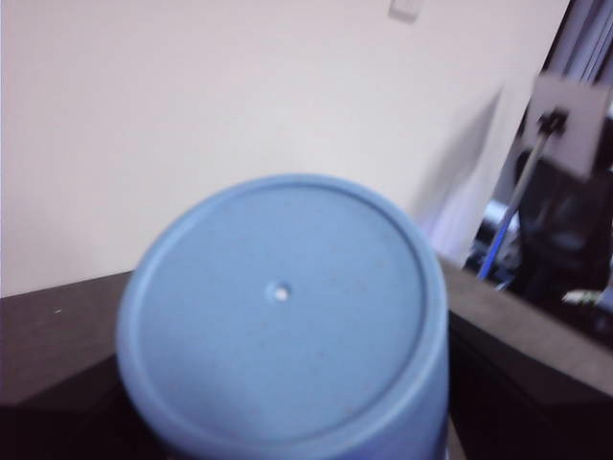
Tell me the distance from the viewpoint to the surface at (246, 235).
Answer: about 3.5 inches
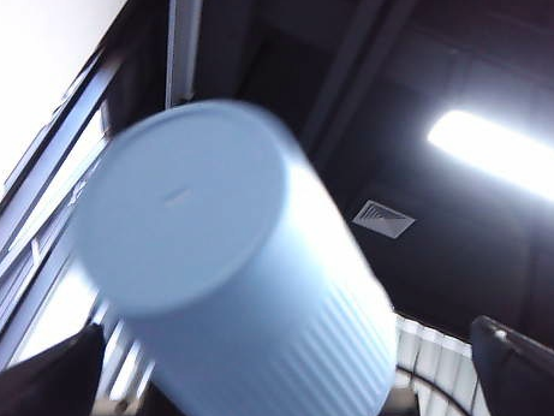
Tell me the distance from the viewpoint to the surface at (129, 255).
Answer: about 5.6 inches
